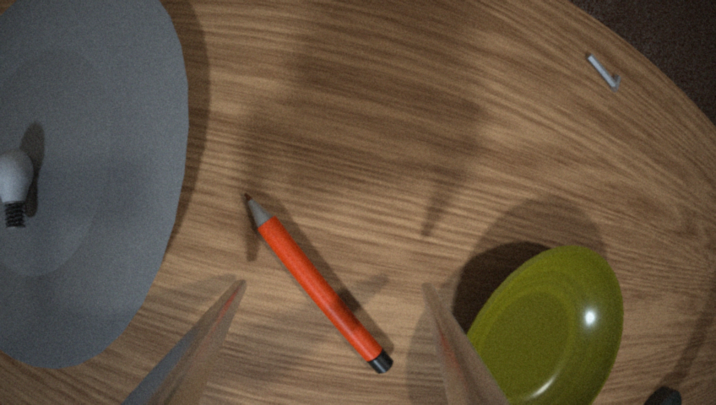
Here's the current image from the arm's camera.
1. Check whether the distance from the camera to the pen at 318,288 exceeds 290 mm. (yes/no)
no
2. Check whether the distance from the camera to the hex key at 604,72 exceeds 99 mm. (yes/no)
yes
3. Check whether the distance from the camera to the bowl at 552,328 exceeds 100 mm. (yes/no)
yes
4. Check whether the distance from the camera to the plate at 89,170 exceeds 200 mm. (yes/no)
no
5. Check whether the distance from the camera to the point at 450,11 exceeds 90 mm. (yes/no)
yes
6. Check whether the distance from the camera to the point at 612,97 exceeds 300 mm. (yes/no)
no
